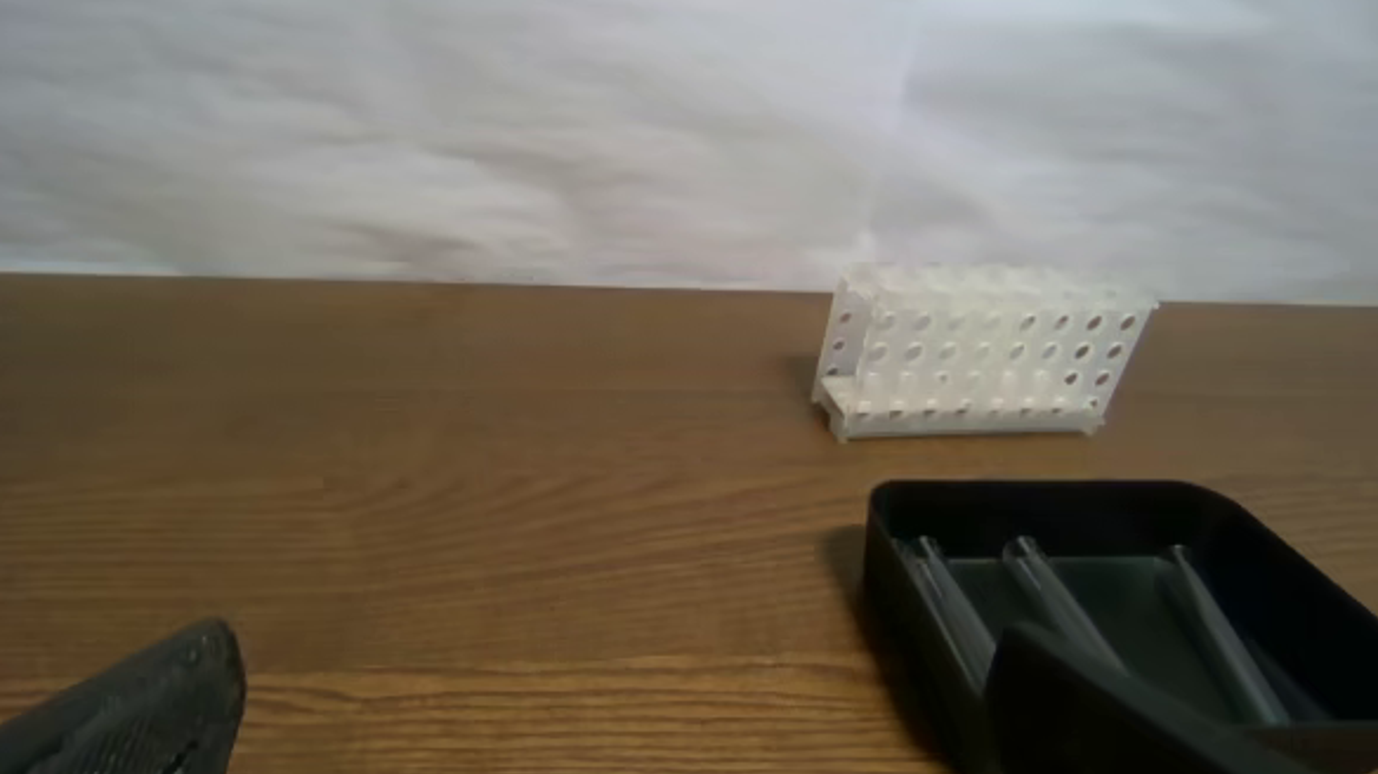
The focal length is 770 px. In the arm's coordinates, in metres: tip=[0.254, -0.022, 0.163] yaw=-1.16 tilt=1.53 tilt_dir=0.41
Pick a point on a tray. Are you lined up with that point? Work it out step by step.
Tray: at (907, 598)
Spot straight below the gripper: below the picture
Offset right in the picture ≈ 0.120 m
Offset up in the picture ≈ 0.169 m
Picture right, in the arm's axes = (cos(yaw), sin(yaw)) = (cos(-1.16), sin(-1.16)) = (0.399, -0.917)
Picture up, in the arm's axes = (-sin(yaw), cos(yaw)) = (0.917, 0.399)
Move = offset right · picture right + offset up · picture up = 0.120 · (0.399, -0.917) + 0.169 · (0.917, 0.399) = (0.203, -0.043) m
Target = tip + move = (0.254, -0.022) + (0.203, -0.043) = (0.457, -0.065) m
Length of the move = √(0.203² + (-0.043)²) = 0.208 m
Lined up (within 0.02 m)? 0.208 ≥ 0.02, so no
